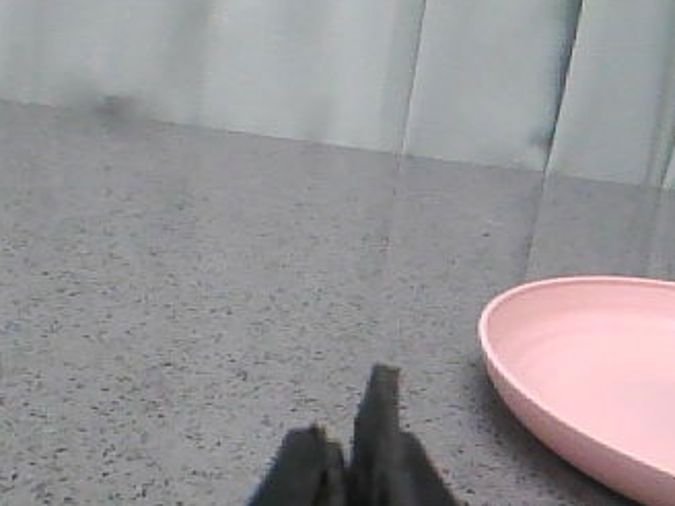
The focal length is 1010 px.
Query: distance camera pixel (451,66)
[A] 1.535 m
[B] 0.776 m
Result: [B]
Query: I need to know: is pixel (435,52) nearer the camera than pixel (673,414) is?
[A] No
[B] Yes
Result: [A]
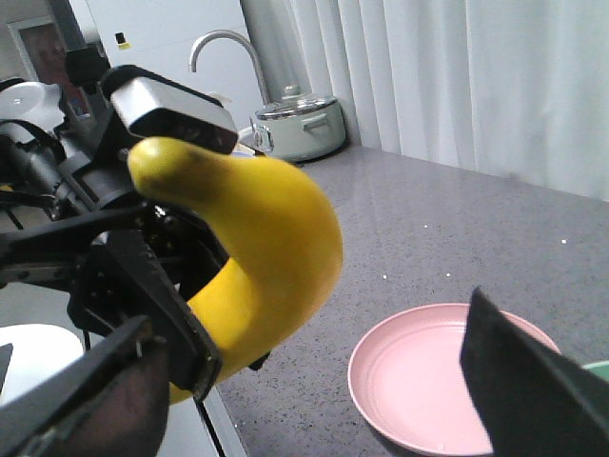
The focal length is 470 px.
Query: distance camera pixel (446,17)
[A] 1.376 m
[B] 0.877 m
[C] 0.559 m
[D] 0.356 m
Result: [B]
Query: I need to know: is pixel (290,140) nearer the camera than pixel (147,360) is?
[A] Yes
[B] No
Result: [B]
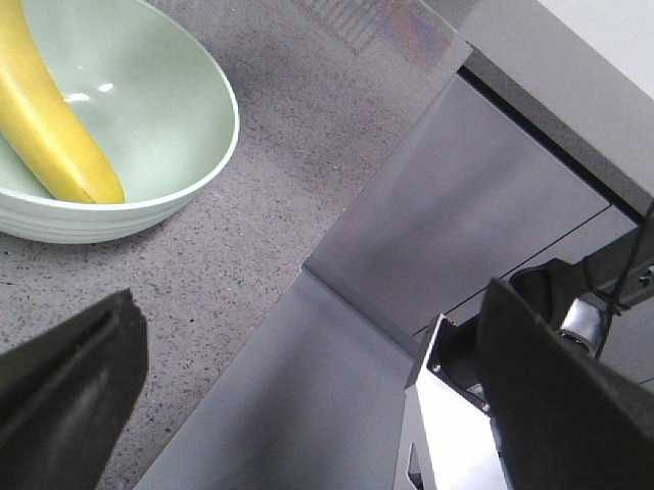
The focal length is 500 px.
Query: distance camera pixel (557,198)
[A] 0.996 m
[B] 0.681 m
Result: [A]
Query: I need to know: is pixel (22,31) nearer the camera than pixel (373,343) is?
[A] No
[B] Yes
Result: [B]
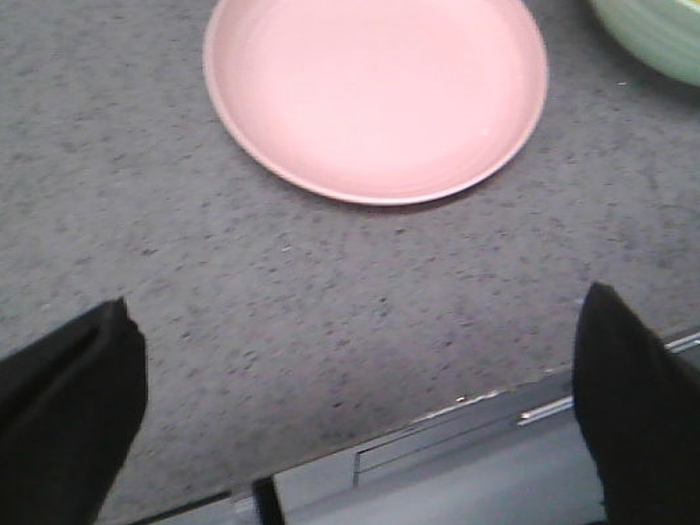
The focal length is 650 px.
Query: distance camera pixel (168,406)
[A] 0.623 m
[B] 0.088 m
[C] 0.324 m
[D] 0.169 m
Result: [C]
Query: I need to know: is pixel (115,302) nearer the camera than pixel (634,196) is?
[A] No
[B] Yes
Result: [B]
